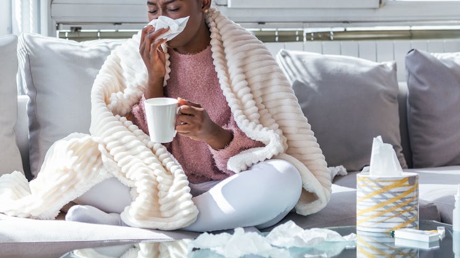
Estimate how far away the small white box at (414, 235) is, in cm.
310.5
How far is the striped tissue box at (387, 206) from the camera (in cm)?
312.5
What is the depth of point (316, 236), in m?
3.142
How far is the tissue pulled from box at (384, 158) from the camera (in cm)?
313.8
